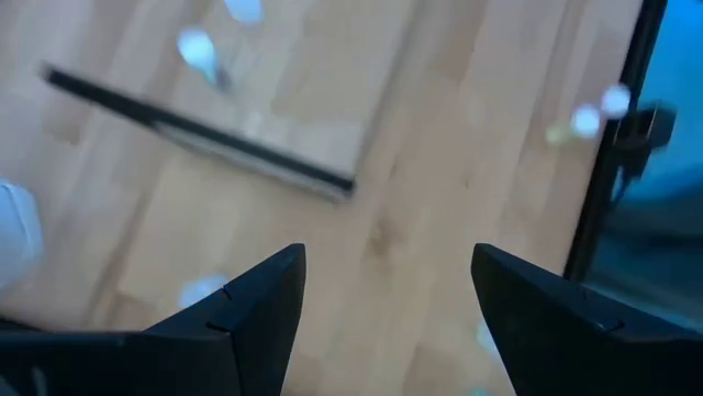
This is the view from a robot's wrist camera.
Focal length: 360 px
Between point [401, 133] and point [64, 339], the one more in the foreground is point [64, 339].
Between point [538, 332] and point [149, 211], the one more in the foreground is point [538, 332].
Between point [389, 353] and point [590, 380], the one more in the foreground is point [590, 380].
